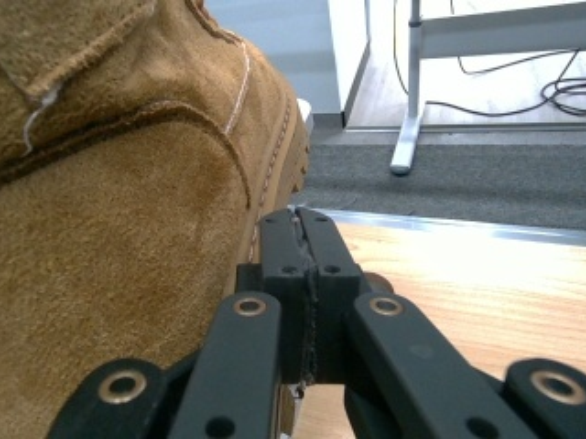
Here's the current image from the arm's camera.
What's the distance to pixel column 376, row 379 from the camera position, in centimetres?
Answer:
6.4 cm
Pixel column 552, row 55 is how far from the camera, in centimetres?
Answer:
184.1 cm
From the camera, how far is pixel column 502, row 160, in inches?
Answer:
55.6 in
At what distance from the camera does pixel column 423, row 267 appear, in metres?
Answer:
0.369 m
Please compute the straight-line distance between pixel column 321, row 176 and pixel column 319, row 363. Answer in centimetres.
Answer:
145.7 cm
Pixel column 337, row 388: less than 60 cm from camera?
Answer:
Yep
